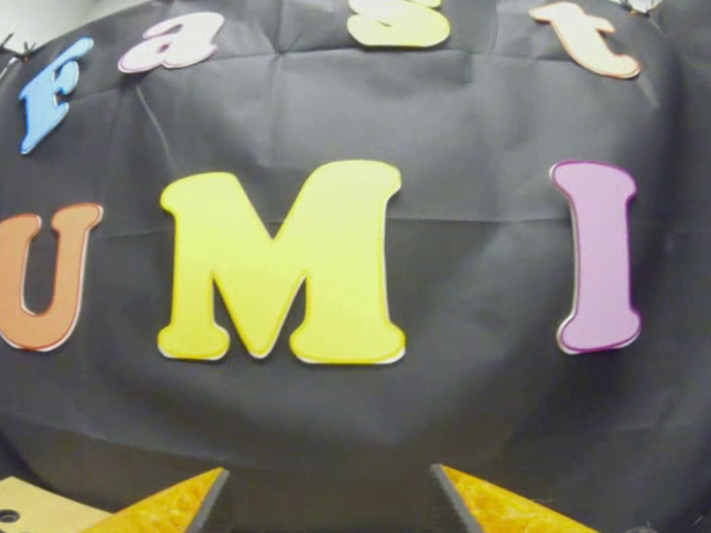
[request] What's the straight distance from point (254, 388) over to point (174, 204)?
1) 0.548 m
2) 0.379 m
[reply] 2)
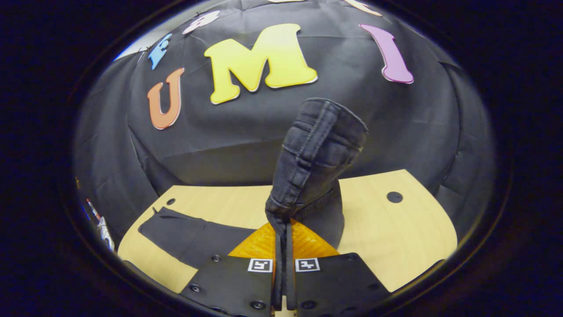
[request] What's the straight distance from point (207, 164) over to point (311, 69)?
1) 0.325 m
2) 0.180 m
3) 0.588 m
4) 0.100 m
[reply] 3)
